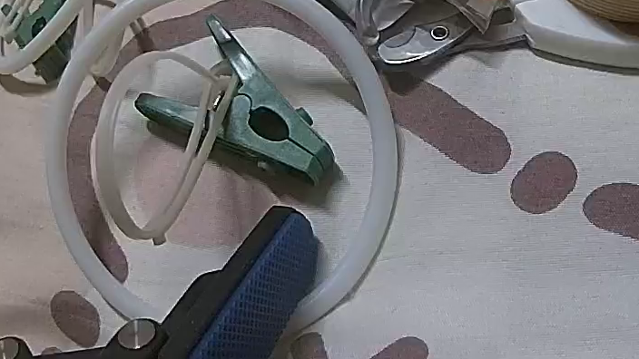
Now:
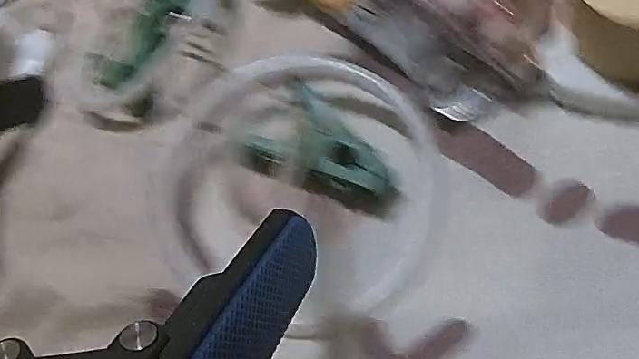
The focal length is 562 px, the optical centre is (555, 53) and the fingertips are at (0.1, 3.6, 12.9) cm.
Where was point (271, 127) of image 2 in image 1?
[187, 89]
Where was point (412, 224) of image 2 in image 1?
[355, 214]
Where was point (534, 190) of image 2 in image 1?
[503, 166]
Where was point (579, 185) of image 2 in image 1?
[559, 157]
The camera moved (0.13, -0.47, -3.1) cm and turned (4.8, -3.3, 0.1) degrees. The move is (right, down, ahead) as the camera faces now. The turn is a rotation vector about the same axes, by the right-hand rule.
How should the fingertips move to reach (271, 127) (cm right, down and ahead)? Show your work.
In image 1: (187, 89)
Lens distortion: too large to triangulate
Estimated depth ≈ 14.9 cm
Right of the camera ≈ -8.3 cm
Down from the camera ≈ 2.2 cm
From the fingertips = (right, down, depth) − fingertips = (-8.3, 2.2, 14.9) − (0.1, 3.6, 12.9) = (-8.4, -1.4, 2.0) cm
Between the fingers? no
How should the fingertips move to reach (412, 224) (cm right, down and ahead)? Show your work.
In image 1: (355, 214)
Lens distortion: too large to triangulate
Estimated depth ≈ 13.6 cm
Right of the camera ≈ -3.7 cm
Down from the camera ≈ 4.4 cm
From the fingertips = (right, down, depth) − fingertips = (-3.7, 4.4, 13.6) − (0.1, 3.6, 12.9) = (-3.8, 0.8, 0.7) cm
Between the fingers? maybe
